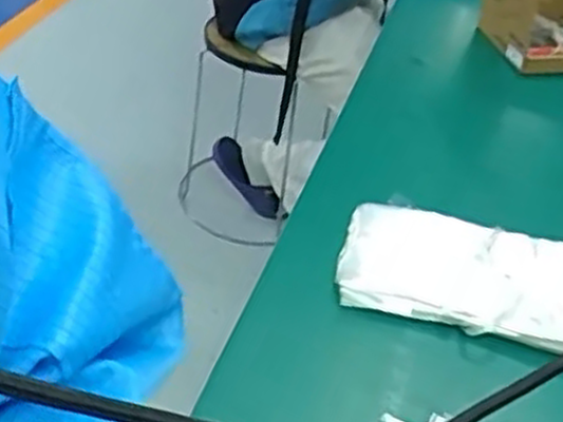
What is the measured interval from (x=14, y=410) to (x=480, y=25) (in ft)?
3.092

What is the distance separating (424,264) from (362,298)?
0.064 m

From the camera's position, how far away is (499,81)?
106.4 cm

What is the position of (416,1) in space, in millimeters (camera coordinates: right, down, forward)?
(184, -287, 1152)

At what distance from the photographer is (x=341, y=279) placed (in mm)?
706

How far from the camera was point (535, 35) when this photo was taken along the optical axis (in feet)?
3.582

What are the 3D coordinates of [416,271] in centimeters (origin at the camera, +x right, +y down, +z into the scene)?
(11.1, 4.9, 71.8)

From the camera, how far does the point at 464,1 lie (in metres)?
1.160

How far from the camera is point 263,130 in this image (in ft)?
6.612

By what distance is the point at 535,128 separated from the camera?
103.7 cm

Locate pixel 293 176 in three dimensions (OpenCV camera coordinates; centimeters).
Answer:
(2.5, -7.9, 191.4)

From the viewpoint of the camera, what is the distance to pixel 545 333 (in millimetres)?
692

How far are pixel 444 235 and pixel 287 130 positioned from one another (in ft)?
3.628

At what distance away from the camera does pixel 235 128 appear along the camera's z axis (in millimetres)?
2050

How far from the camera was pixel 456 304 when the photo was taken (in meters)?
0.700

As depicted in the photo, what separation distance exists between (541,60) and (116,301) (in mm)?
883

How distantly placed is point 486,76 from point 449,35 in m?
0.086

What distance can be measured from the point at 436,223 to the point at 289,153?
3.715 feet
